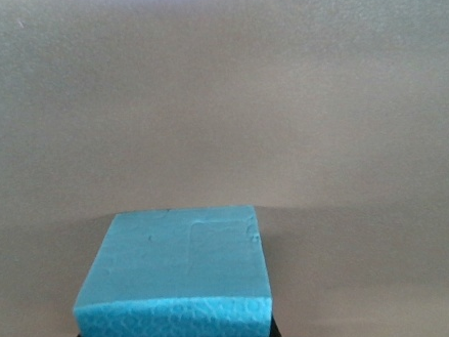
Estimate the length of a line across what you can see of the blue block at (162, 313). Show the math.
True size: about 5.6 cm
Opposite edges: (77, 318), (271, 308)
Size in pixels = sqrt((271 - 77)^2 + (318 - 308)^2) = 194 px
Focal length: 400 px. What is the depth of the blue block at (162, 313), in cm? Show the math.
Distance = focal length * true size / size in pixels = 400 * 5.6 / 194 = 11.5 cm
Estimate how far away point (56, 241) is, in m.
0.178
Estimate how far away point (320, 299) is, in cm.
18.5
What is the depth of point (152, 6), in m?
0.140
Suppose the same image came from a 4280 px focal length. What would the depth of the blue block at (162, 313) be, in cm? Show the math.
Distance = focal length * true size / size in pixels = 4280 * 5.6 / 194 = 123.5 cm
